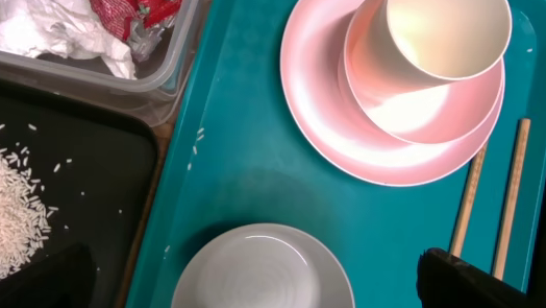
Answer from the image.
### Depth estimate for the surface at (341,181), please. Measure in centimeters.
28.0

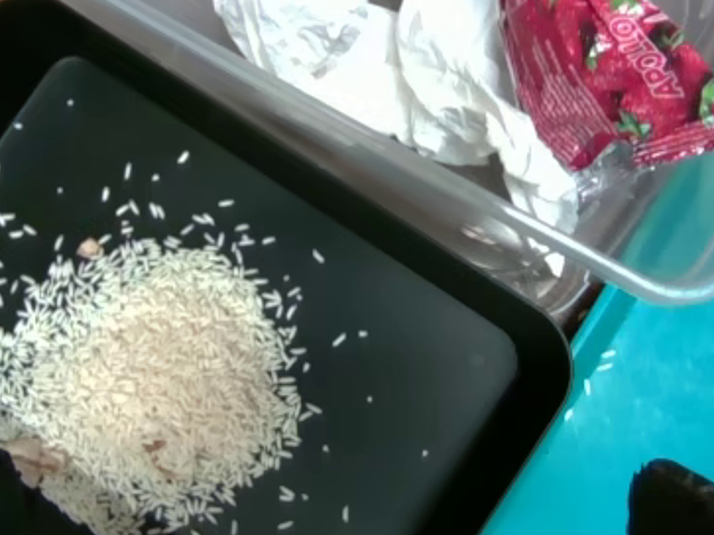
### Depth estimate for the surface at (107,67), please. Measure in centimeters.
28.3

